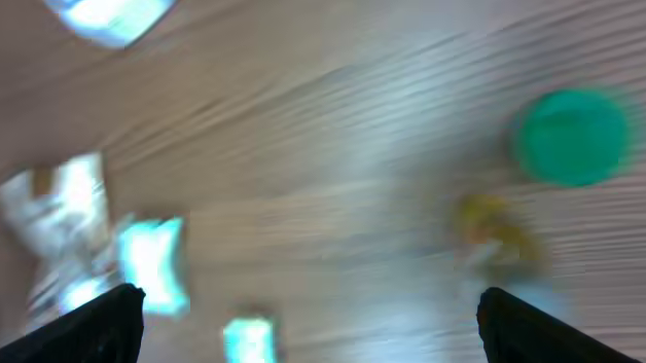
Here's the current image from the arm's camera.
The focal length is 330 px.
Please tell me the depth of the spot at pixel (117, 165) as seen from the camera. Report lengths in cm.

44.2 cm

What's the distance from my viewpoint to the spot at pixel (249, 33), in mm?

361 mm

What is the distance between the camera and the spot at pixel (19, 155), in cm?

49.9 cm

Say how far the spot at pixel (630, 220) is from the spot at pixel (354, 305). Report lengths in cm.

26.2 cm

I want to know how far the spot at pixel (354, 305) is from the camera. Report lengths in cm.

36.7 cm

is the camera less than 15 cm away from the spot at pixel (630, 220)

No

